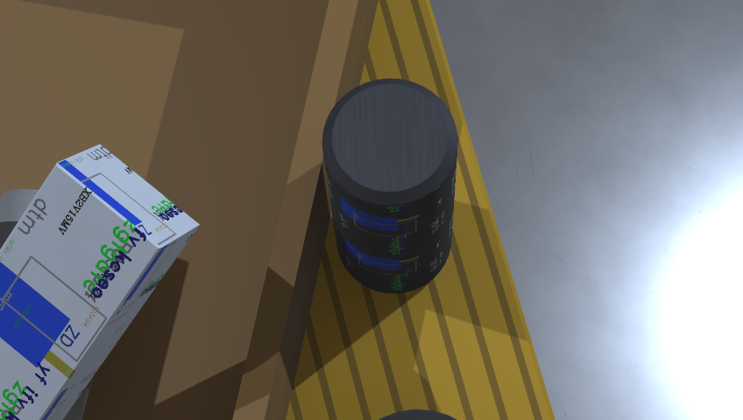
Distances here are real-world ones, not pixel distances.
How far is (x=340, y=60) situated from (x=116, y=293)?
166 millimetres

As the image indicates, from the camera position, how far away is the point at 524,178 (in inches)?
61.41

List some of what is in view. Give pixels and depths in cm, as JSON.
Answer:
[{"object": "can", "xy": [392, 183], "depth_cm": 65.5}]

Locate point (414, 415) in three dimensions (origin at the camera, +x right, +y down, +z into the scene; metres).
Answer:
(0.018, 0.085, 0.708)

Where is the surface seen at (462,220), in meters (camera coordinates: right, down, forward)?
(0.042, 0.005, 0.790)

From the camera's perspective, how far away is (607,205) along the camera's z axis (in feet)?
5.084

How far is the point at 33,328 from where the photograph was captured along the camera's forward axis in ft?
2.100

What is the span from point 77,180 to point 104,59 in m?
0.206

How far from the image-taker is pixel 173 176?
2.617 ft

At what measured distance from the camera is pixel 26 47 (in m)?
0.820

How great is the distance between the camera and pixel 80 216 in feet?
2.048

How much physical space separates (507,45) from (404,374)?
2.863 ft

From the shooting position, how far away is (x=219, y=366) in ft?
2.520

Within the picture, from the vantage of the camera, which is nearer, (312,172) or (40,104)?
(312,172)

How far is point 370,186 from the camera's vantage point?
2.147 feet

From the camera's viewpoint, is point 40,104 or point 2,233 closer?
point 2,233

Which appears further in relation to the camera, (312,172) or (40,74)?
(40,74)

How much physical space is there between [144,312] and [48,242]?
15.1 centimetres
